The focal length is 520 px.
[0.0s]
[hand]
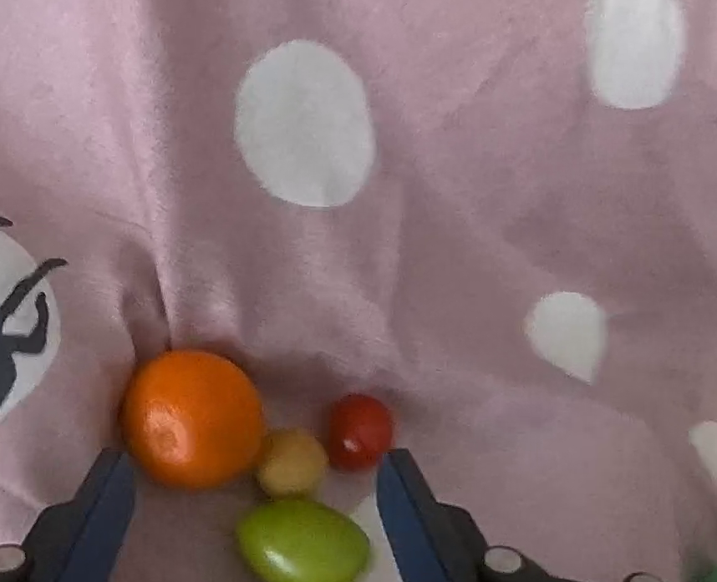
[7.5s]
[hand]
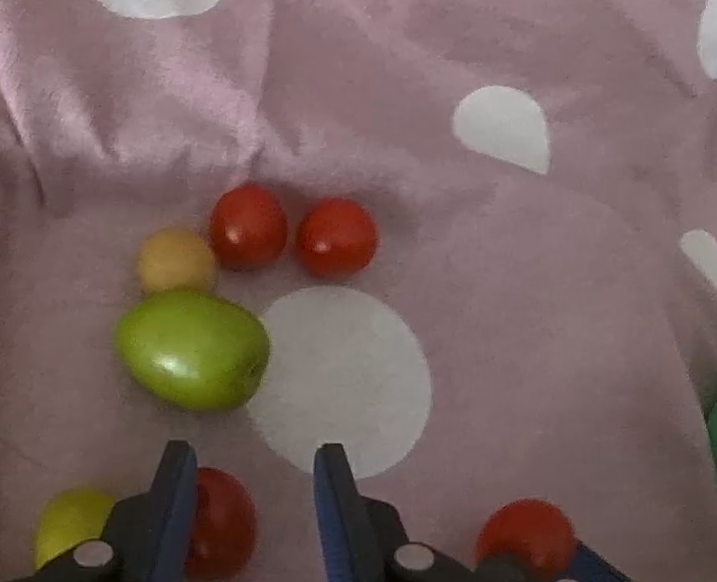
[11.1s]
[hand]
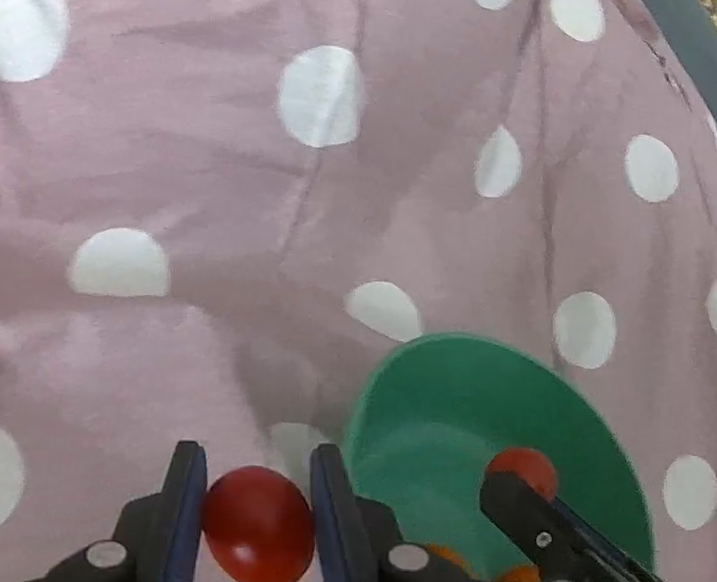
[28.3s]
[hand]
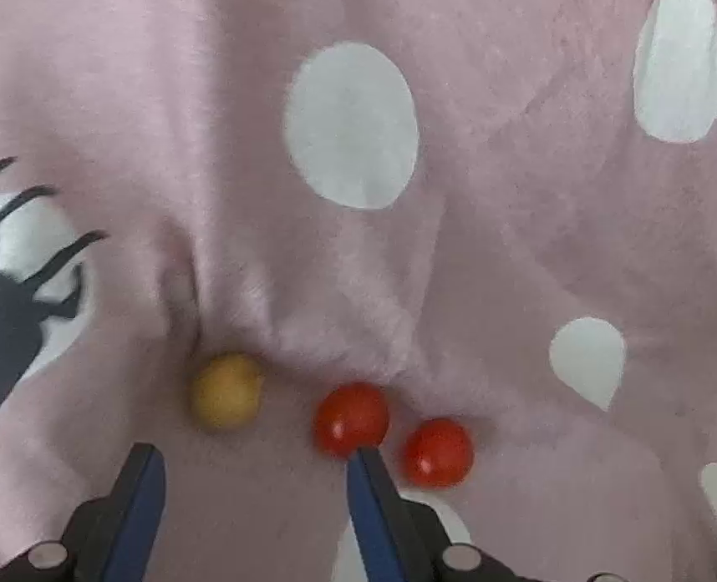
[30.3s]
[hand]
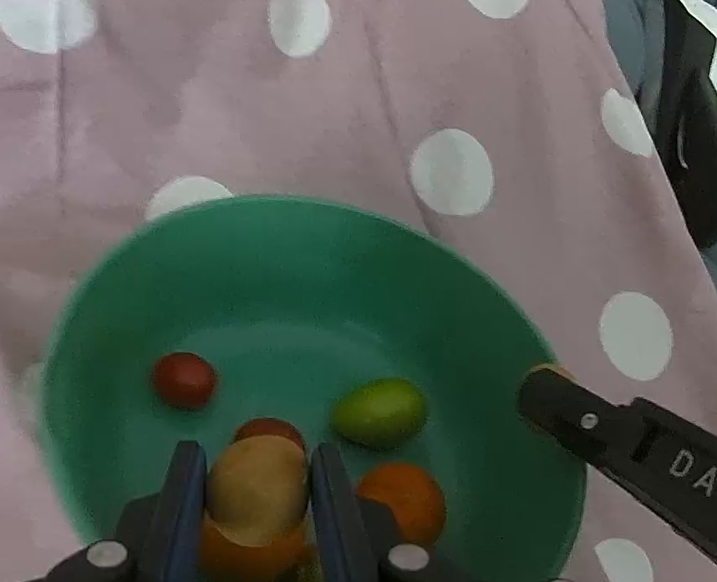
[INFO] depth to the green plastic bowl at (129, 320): 19.9 cm.
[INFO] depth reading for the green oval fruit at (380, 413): 22.9 cm.
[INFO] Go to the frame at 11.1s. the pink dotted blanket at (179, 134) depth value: 28.9 cm.
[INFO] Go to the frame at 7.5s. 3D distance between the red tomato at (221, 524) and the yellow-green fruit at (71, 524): 3.7 cm.
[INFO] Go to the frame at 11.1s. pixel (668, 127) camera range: 46.8 cm.
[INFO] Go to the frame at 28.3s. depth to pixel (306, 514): 17.3 cm.
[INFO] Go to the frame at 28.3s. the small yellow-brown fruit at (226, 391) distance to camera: 16.9 cm.
